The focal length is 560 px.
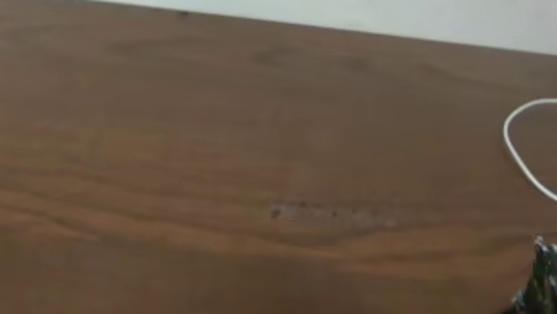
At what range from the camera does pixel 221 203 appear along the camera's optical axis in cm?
36.1

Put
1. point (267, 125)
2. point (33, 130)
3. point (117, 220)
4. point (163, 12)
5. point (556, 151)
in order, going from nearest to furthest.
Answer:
point (117, 220) < point (33, 130) < point (267, 125) < point (556, 151) < point (163, 12)

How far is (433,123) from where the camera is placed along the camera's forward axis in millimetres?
477

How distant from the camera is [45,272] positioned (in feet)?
0.973

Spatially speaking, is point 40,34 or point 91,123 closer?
point 91,123

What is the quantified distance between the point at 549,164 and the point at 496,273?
5.84 inches

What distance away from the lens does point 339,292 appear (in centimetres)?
31.7

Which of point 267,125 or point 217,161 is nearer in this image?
point 217,161

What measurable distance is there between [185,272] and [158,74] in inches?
8.85

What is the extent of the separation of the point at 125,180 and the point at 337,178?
0.147 metres

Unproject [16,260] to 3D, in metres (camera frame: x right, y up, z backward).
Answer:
(-0.145, -0.057, -0.300)

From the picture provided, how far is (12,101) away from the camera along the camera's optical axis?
1.376ft

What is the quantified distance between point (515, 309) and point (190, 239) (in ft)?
0.616

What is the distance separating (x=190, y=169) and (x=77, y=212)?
0.270 feet

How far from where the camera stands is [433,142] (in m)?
0.455

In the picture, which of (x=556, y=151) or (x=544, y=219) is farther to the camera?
(x=556, y=151)

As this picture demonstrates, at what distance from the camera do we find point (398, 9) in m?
0.603

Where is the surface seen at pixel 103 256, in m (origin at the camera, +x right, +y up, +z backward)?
(-0.099, -0.056, -0.311)

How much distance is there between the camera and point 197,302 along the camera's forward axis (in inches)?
11.70

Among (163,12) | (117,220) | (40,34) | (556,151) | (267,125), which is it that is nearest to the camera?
(117,220)

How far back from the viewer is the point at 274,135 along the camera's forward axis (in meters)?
0.430

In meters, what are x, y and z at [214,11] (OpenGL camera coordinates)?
(-0.072, 0.162, -0.602)

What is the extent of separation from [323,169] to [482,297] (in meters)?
0.132
